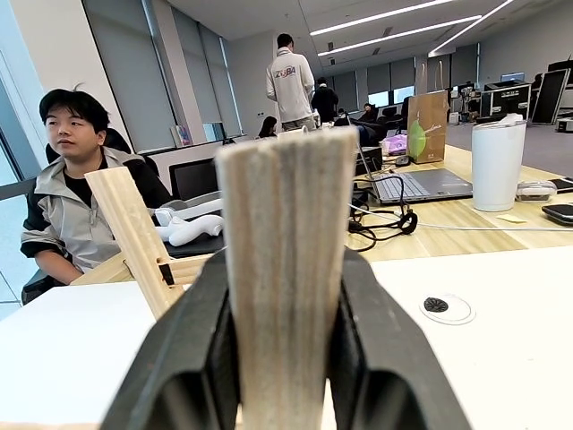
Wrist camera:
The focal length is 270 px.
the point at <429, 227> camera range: 550 millimeters.
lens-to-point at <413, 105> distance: 1104 millimeters.
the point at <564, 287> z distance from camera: 317 millimeters.
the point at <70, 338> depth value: 395 millimeters.
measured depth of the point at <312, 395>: 73 millimeters.
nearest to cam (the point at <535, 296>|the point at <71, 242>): The point at <535, 296>.
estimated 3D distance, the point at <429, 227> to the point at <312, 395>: 557 millimeters.
